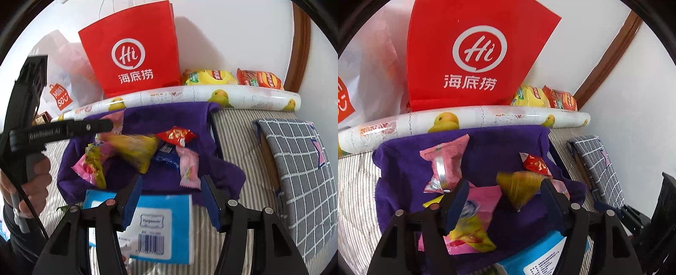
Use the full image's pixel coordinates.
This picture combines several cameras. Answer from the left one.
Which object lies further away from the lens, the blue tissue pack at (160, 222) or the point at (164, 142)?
I'd go with the point at (164, 142).
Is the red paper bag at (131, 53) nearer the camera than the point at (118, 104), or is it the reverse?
The red paper bag at (131, 53) is nearer the lens.
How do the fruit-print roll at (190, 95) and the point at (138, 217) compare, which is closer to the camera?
The nearer one is the point at (138, 217).
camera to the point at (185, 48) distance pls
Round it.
Somewhere near 33 cm.
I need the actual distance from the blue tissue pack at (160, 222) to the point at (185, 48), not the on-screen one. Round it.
The distance is about 44 cm.
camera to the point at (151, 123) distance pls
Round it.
Somewhere near 30 cm.
